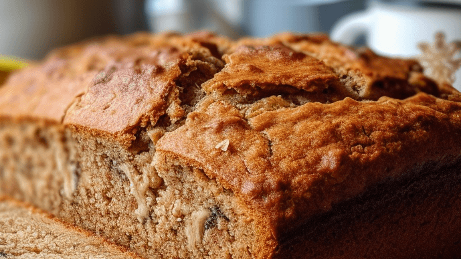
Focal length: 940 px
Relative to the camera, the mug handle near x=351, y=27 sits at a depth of 600 mm.
